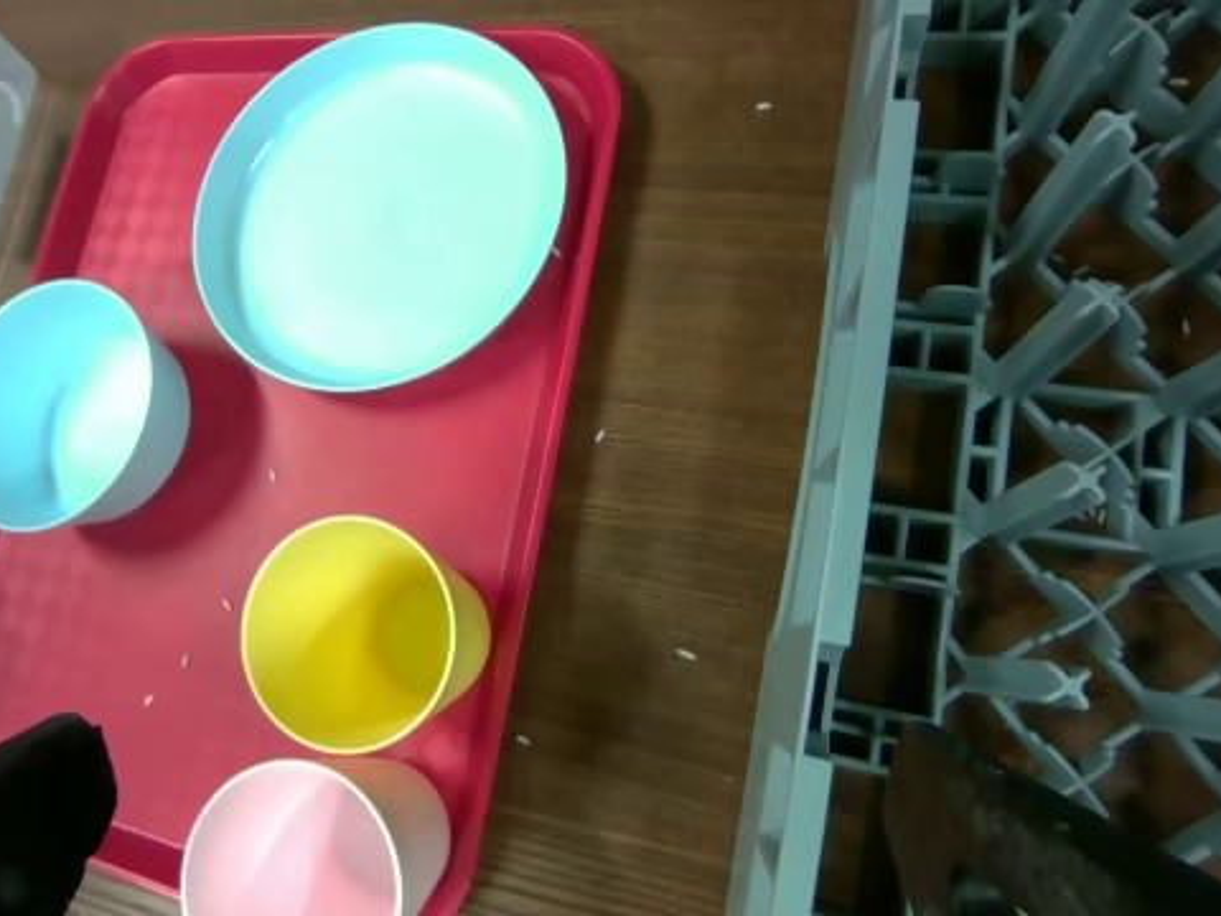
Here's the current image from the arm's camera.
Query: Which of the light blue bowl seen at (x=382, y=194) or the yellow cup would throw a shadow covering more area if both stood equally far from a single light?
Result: the light blue bowl
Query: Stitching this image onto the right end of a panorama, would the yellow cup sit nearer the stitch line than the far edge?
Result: yes
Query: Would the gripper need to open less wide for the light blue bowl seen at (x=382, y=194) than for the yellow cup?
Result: no
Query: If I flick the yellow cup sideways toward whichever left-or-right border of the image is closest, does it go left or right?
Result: left
